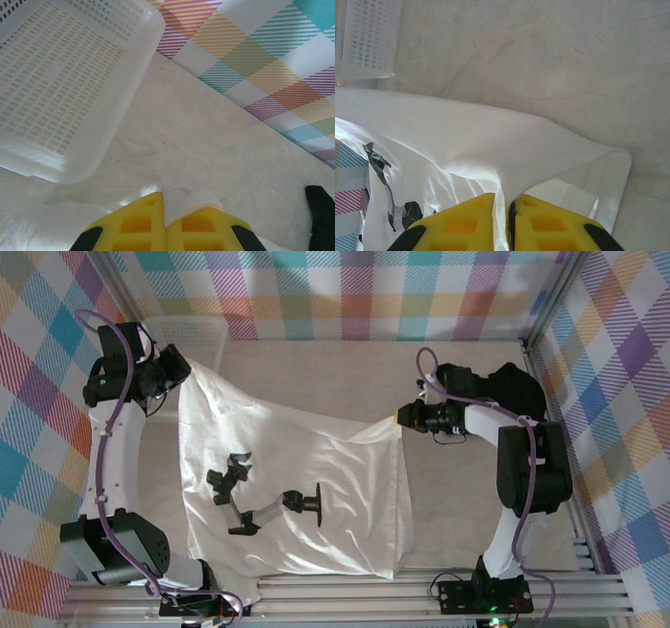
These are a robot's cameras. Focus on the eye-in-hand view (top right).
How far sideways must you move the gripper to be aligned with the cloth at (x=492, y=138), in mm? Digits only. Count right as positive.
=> -9
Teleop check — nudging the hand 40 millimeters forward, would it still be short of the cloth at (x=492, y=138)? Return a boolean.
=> True
